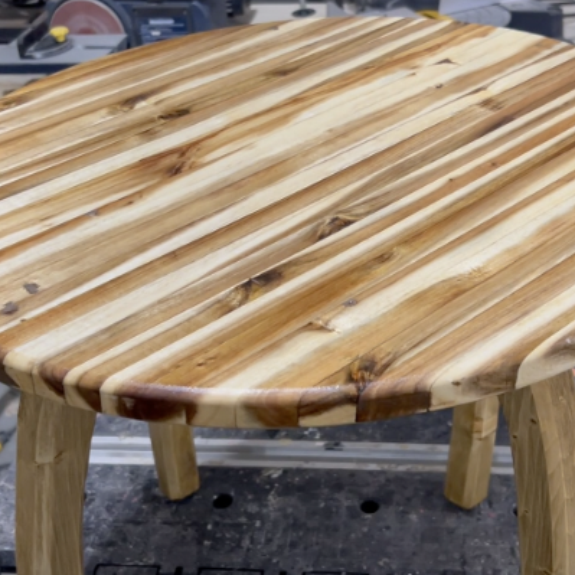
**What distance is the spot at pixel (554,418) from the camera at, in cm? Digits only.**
119.1

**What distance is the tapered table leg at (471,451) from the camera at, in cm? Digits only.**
148.3

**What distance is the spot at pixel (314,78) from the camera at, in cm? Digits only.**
140.4

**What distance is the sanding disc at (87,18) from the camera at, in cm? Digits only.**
187.0

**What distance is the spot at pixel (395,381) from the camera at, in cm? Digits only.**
107.0

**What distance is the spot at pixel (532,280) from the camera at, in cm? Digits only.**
113.0

